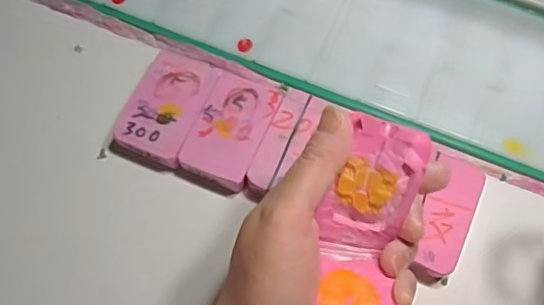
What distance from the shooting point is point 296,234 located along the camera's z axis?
0.22m

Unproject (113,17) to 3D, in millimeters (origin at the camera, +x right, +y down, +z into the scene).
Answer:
(-110, -95, 372)

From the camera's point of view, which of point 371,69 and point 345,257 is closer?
point 345,257

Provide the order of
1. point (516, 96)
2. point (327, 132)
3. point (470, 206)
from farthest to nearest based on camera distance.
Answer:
point (516, 96), point (470, 206), point (327, 132)

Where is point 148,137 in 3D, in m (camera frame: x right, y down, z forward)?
(-0.077, -0.009, 0.325)

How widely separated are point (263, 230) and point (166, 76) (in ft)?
0.52

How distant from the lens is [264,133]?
32.4 cm

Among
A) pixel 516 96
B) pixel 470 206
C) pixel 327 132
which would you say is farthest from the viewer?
pixel 516 96

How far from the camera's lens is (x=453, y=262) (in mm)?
295

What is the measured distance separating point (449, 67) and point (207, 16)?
171 millimetres

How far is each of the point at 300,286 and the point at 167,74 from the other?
0.593 feet

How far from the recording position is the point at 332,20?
1.186 ft

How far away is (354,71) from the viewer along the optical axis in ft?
1.15

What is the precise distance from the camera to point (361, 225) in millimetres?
256

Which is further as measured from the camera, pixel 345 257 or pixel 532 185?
pixel 532 185

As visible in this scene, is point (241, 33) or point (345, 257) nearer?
point (345, 257)

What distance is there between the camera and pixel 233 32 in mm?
361

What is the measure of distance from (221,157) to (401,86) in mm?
131

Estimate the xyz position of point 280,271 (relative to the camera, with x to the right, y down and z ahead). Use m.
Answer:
(0.004, 0.051, 0.216)

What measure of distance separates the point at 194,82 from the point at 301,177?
0.14m

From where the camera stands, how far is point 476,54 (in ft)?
1.14

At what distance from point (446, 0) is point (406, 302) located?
22.6cm

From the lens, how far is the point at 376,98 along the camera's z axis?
0.34 m
